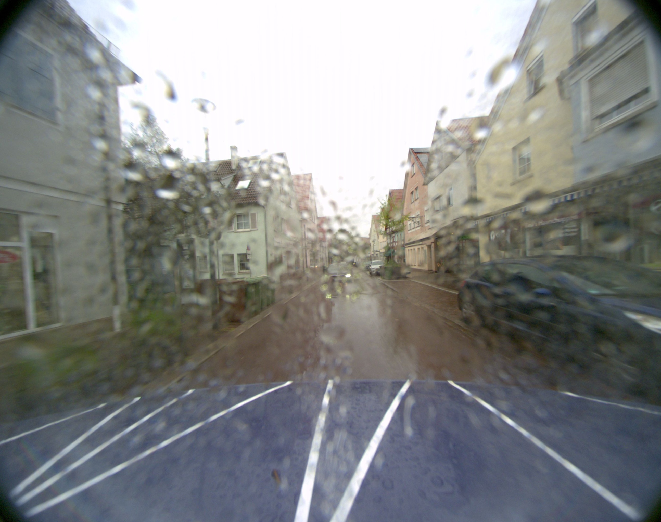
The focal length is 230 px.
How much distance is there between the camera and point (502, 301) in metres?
4.07

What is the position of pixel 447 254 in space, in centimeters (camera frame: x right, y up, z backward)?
(1017, 81, -2032)

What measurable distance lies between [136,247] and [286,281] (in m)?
12.1

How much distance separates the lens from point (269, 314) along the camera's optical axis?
7.54 meters

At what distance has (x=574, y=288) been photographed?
13.2ft

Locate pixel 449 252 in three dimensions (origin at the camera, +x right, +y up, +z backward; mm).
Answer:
(10331, 949, -20301)

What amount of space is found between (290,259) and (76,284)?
1742 centimetres

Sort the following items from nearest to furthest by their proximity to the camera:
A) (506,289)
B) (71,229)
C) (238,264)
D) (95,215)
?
1. (506,289)
2. (71,229)
3. (95,215)
4. (238,264)

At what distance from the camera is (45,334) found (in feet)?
14.3

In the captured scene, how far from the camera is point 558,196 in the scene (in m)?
7.18

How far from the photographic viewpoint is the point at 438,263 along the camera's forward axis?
20.0m

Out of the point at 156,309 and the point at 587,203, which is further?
the point at 156,309

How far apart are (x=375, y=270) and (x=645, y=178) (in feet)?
61.1

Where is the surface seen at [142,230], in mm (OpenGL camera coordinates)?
(-6654, 1152, -8158)

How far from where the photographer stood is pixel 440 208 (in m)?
17.6

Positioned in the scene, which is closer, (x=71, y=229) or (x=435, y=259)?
(x=71, y=229)

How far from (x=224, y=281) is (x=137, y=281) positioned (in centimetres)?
893

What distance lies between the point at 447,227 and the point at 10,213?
16492 millimetres

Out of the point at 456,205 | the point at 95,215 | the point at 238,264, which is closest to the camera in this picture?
the point at 95,215

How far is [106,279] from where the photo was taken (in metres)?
5.34

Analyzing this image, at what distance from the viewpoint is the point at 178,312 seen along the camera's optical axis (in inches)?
336

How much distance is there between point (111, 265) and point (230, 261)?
12.9m

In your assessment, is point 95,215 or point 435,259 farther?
point 435,259
